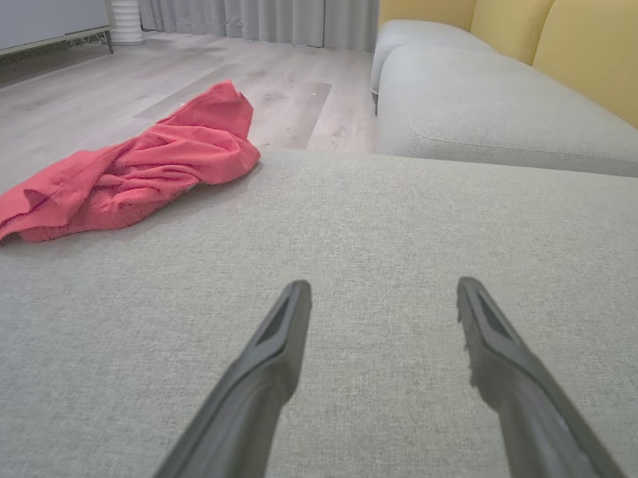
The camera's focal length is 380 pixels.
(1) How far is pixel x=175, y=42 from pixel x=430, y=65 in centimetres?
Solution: 286 centimetres
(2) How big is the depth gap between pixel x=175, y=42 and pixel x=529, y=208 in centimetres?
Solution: 295 centimetres
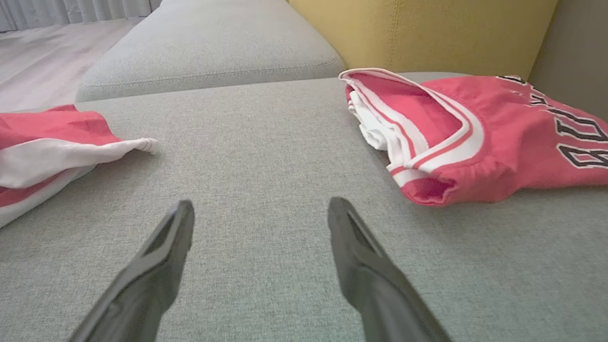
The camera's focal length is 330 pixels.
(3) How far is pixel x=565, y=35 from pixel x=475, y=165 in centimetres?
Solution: 58 centimetres
